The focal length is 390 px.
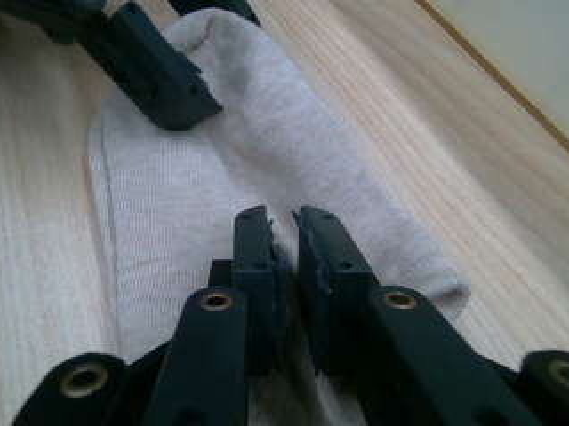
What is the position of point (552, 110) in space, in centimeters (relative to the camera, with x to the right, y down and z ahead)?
(9.8, -3.8, 15.1)

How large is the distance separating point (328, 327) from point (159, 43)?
0.256 feet

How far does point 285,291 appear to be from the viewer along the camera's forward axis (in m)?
0.09

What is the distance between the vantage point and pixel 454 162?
0.472 feet

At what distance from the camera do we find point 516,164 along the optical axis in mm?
147

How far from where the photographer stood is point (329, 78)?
0.525 feet

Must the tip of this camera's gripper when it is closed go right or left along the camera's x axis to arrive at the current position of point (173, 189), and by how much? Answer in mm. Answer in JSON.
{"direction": "left", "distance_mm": 30}

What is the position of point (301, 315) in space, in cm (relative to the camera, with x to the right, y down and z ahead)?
(0.4, 2.4, 9.1)

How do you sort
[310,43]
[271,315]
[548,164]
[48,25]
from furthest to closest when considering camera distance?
[310,43] > [548,164] > [48,25] > [271,315]

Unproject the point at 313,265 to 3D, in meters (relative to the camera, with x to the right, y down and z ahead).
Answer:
(0.006, 0.011, 0.080)

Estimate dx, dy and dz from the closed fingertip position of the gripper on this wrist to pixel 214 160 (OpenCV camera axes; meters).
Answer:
(-0.020, -0.023, 0.005)

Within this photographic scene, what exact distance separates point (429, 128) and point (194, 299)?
0.395 feet

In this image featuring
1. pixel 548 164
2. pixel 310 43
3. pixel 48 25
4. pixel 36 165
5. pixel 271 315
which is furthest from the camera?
pixel 310 43

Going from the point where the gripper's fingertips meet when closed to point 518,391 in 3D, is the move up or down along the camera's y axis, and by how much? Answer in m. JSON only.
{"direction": "down", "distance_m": 0.019}

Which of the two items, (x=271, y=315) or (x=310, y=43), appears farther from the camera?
(x=310, y=43)

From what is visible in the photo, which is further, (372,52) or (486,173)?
(372,52)

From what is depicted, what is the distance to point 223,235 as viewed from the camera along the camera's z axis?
3.97 inches

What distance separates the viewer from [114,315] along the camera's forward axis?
9.5cm

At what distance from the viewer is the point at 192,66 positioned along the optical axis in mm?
116

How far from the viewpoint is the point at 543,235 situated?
13.2cm

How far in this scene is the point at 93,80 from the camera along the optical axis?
0.480 ft

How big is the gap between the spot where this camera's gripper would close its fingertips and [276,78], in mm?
46

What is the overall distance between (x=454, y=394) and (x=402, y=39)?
0.546ft

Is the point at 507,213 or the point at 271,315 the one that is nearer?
the point at 271,315

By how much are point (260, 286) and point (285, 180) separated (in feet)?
0.14
